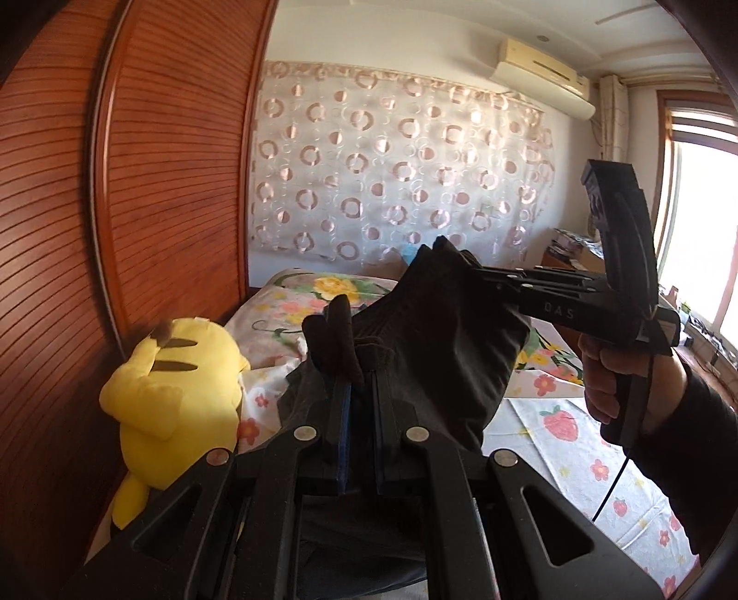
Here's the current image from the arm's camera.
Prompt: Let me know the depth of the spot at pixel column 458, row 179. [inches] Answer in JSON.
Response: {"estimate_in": 69.1}

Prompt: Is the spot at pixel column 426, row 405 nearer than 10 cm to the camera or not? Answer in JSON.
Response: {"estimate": false}

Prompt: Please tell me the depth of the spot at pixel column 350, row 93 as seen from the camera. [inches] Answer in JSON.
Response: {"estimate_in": 59.1}

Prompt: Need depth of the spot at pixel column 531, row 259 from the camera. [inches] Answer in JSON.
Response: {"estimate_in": 77.5}

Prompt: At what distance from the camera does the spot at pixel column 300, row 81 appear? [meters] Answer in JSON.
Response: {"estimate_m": 1.441}

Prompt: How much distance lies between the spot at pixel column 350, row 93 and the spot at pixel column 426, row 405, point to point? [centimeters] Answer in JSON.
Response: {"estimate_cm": 202.1}

